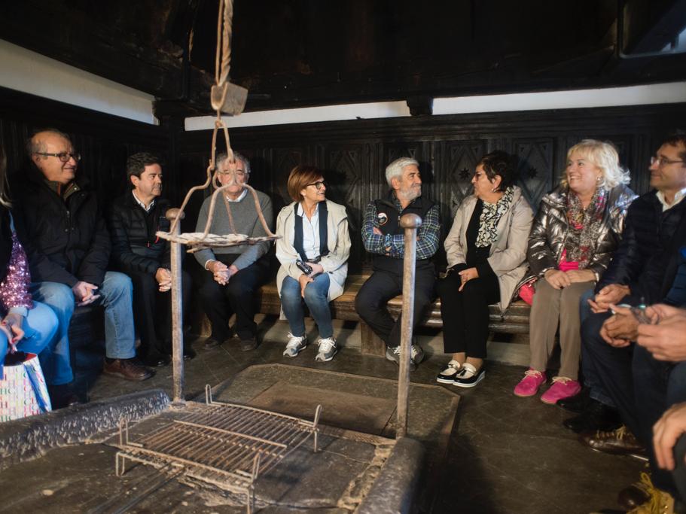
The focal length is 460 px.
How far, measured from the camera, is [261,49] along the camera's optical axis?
4.62 meters

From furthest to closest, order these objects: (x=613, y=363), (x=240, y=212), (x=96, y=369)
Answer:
(x=240, y=212) → (x=96, y=369) → (x=613, y=363)

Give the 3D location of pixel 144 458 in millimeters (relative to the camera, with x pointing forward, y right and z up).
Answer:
(1994, -853, -866)

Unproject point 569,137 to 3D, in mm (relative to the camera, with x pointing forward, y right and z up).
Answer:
(4027, 1993, 1053)

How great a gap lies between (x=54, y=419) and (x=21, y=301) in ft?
3.19

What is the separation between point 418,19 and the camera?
13.6 feet

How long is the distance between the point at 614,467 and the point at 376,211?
246 centimetres

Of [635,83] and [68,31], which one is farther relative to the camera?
[635,83]

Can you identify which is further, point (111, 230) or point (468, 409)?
point (111, 230)

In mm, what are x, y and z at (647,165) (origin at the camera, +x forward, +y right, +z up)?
(3885, 2587, 781)

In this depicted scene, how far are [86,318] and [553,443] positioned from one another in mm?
3323

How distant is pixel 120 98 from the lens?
4.46 metres

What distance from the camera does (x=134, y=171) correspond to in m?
3.80

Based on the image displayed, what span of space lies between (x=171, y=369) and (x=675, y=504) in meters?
3.16

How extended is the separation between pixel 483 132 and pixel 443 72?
66 centimetres

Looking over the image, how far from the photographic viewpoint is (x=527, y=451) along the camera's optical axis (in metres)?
2.41

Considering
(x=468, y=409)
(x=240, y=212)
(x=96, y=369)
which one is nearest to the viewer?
(x=468, y=409)

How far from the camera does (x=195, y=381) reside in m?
3.37

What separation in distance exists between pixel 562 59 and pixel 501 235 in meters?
1.48

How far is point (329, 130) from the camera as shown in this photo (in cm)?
462

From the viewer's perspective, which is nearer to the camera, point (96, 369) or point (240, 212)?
point (96, 369)

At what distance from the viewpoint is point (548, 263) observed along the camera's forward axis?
129 inches

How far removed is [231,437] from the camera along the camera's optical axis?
7.09 feet
